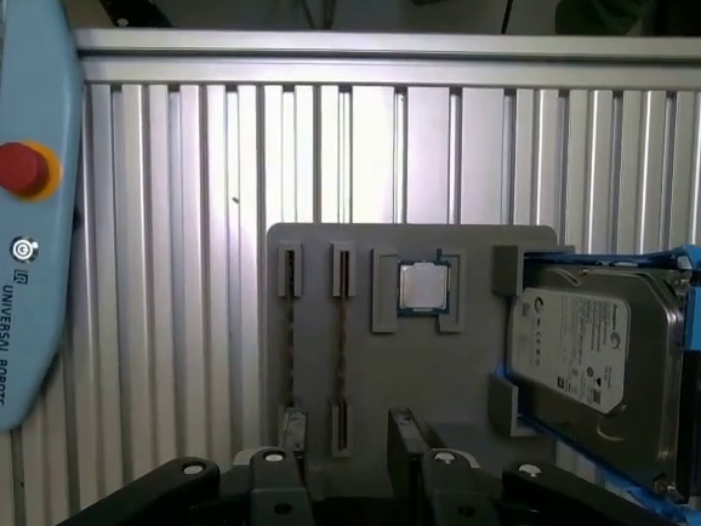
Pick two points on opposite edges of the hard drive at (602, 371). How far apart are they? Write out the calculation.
Real size ≈ 10.3 cm
Endpoints: (602, 465), (604, 262)
Apparent size = sqrt((604 - 602)^2 + (465 - 262)^2) = 203 px
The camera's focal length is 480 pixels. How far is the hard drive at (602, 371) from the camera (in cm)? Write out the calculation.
Depth = focal length * real size / apparent size = 480 * 10.3 / 203 = 24.4 cm
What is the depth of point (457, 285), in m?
0.332
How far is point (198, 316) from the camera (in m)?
0.342
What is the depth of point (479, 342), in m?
0.345
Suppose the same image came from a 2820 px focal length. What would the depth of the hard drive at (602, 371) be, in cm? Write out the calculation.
Depth = focal length * real size / apparent size = 2820 * 10.3 / 203 = 143.1 cm
